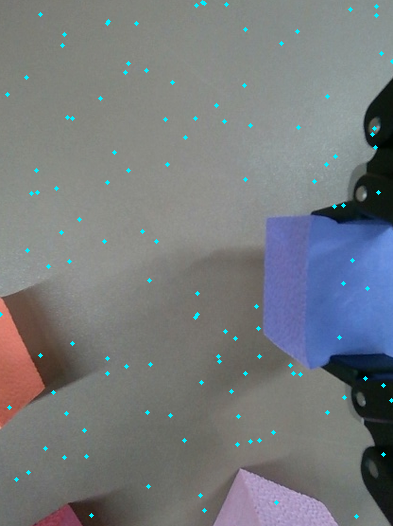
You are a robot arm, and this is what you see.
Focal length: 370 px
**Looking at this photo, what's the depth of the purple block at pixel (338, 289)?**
131mm.

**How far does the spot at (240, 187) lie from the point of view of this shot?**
229mm.

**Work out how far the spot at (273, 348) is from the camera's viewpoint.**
228mm.

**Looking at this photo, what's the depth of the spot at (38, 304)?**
217mm.

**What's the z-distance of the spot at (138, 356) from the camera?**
221mm.

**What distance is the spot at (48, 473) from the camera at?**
215mm.

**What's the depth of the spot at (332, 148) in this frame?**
235mm.

